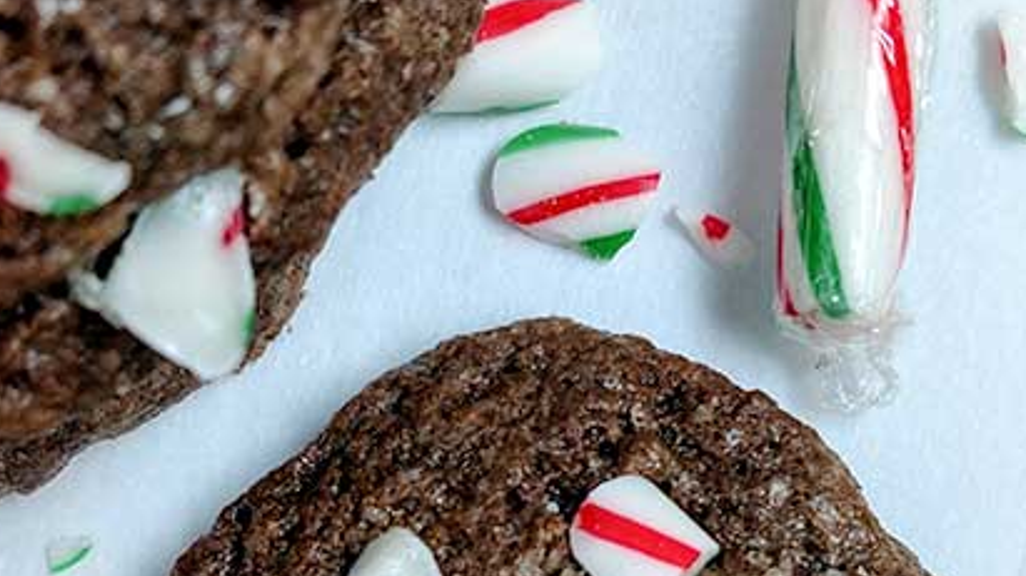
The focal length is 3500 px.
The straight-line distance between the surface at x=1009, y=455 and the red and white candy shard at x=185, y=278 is 7.3 centimetres.
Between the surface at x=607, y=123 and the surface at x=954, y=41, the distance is 2.8 centimetres.
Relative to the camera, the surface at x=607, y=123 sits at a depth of 27.3 centimetres.
